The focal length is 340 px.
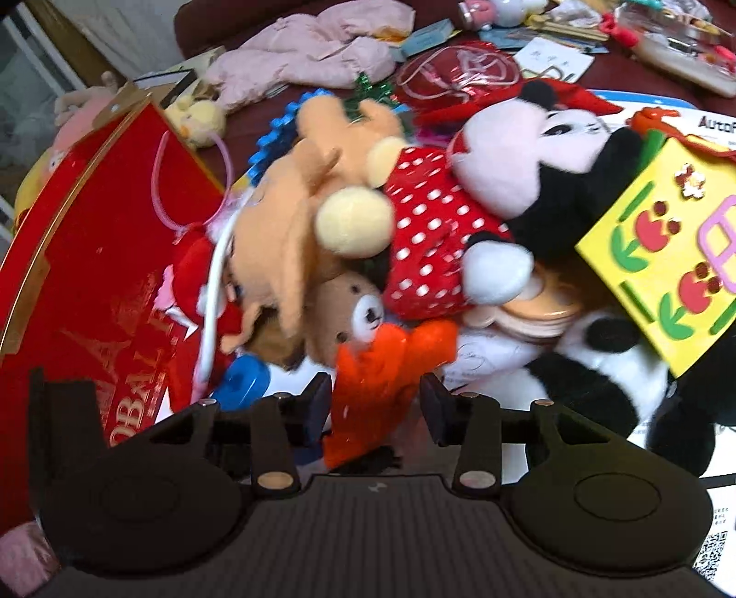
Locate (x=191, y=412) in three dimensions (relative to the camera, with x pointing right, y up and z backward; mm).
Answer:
(-50, -31, -79)

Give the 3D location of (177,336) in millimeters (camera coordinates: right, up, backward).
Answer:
(-245, -46, -371)

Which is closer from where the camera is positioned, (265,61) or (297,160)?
(297,160)

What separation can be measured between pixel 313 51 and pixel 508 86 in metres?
0.665

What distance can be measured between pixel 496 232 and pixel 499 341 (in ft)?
0.324

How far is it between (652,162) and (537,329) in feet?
0.407

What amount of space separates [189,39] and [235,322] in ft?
4.586

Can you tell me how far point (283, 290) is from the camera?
0.491ft

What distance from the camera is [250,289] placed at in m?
0.233

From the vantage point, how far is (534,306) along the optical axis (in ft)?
0.659

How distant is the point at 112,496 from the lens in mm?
40

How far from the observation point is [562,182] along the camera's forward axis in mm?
142

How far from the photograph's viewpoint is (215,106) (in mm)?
613

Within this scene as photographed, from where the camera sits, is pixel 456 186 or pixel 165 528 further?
pixel 456 186

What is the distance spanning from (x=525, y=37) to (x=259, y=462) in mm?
778

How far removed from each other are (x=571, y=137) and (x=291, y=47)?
883 millimetres

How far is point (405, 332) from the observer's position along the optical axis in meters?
0.203

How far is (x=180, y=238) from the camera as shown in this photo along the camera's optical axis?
0.318 metres

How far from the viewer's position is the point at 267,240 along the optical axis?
20.1 cm

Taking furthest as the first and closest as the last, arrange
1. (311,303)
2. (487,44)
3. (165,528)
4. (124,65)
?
(124,65)
(487,44)
(311,303)
(165,528)

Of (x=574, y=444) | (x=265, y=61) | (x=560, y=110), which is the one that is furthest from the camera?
(x=265, y=61)

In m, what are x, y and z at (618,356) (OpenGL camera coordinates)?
(0.120, -0.029, -0.139)

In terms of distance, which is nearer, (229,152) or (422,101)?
(422,101)
